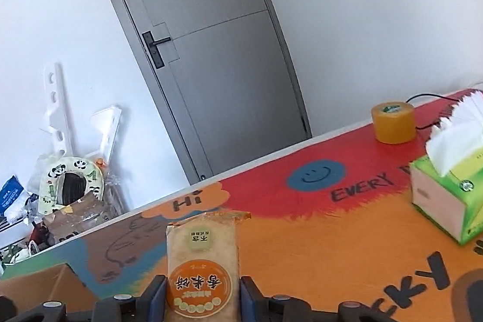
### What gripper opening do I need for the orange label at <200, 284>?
The true width of the orange label at <200, 284> is 25 mm.

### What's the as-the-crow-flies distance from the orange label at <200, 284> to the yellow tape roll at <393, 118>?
The actual distance between the orange label at <200, 284> and the yellow tape roll at <393, 118> is close to 466 mm.

